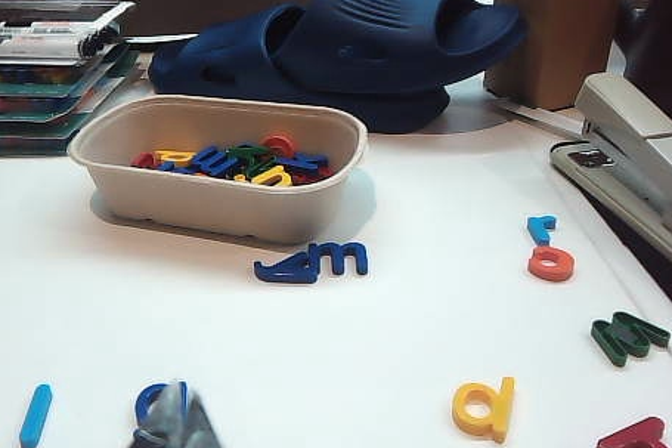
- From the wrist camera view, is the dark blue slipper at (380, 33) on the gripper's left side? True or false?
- false
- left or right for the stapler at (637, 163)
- right
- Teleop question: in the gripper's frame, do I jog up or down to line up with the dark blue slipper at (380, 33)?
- down
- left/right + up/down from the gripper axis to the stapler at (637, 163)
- 9.1 inches to the right; 5.1 inches down
